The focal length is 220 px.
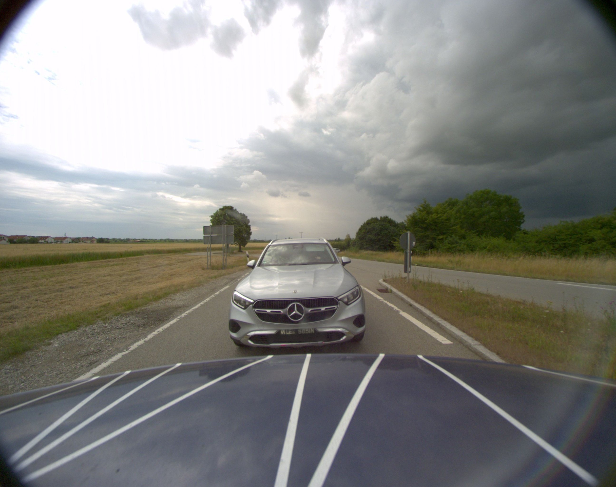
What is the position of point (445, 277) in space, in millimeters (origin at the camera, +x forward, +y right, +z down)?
(10285, 6455, 1497)

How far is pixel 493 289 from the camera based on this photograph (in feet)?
24.3

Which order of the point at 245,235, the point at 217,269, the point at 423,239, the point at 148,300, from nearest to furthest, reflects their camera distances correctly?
1. the point at 148,300
2. the point at 217,269
3. the point at 423,239
4. the point at 245,235

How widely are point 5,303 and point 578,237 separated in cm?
3181

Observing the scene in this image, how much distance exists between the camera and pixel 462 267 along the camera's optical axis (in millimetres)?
14433

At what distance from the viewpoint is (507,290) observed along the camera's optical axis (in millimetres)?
7260

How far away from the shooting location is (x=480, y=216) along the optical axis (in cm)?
2431

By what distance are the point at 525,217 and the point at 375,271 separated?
82.4 ft

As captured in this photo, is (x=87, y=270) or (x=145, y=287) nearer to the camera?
(x=145, y=287)

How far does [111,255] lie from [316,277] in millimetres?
29789

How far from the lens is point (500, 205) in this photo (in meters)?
24.4

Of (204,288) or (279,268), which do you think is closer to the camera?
(279,268)

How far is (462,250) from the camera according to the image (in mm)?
20800

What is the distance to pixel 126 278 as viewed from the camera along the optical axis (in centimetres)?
1161

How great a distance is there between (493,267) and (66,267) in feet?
95.9

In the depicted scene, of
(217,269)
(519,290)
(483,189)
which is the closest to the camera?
(519,290)

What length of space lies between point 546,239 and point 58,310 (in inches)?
1160

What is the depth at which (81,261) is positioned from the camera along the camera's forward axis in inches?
779

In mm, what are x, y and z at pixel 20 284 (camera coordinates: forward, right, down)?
(9839, -13147, 1748)

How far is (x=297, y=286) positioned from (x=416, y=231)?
25.5m

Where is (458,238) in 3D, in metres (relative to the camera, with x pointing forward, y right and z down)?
(22.80, 15.75, -0.80)

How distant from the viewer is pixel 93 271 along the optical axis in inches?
535

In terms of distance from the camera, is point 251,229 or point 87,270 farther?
point 251,229
